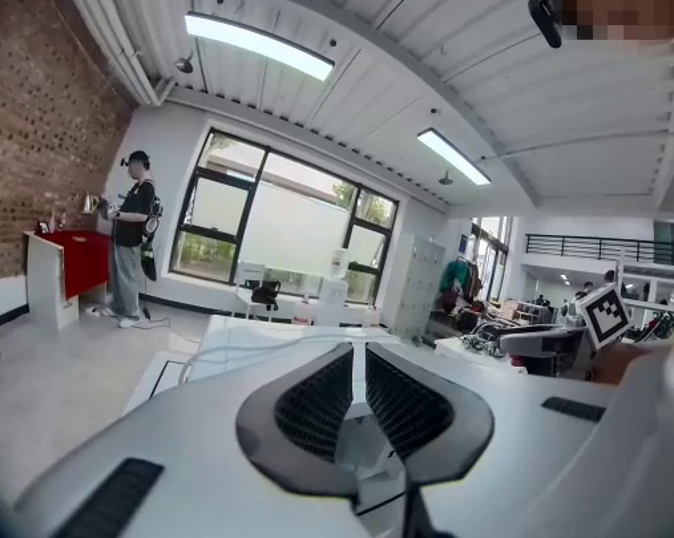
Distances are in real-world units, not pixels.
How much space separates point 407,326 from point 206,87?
4.922 metres

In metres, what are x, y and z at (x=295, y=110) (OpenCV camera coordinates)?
(-0.590, -2.060, 2.175)

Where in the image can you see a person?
[136,237]

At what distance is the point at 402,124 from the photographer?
1.938 metres

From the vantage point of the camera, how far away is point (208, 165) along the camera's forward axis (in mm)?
2535

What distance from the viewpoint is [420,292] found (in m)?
3.557

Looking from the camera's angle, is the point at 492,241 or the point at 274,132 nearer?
the point at 274,132

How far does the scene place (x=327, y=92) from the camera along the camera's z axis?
67.28 inches

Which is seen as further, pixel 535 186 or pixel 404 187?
pixel 404 187

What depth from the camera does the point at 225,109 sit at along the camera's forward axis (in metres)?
2.093

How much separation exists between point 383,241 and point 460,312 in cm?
221.9

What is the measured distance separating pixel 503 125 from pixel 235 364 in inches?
104.85

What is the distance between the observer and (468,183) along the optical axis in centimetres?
280.4

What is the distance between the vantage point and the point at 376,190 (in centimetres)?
364.4

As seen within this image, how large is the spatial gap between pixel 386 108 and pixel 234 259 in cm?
285.7

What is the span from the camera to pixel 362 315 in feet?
11.318

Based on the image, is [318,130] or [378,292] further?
[378,292]

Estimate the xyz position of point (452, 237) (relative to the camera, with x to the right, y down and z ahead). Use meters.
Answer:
(2.731, -0.719, 4.259)
